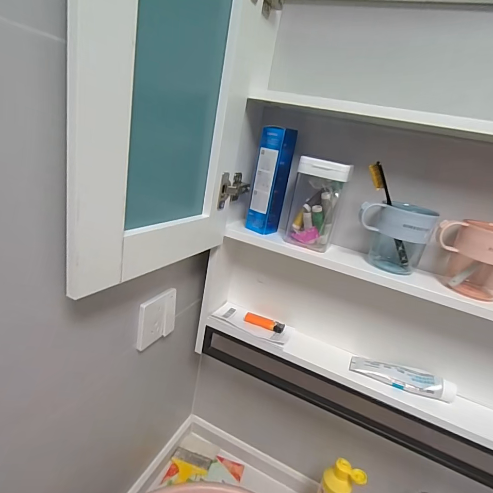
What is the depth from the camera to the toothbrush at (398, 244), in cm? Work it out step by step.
Edge pixels: (374, 163), (403, 266)
Real size parallel to the image plane ≈ 17.0 cm
Size in the image = √((403 - 374)² + (266 - 163)²) = 107 px
Focal length ≈ 330 px
Depth = focal length × real size / size in the image = 330 × 17.0 / 107 = 52.4 cm
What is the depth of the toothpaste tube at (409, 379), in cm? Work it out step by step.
Edge pixels: (349, 363), (456, 393)
Real size parallel to the image plane ≈ 19.3 cm
Size in the image = √((456 - 349)² + (393 - 363)²) = 111 px
Depth = focal length × real size / size in the image = 330 × 19.3 / 111 = 57.4 cm
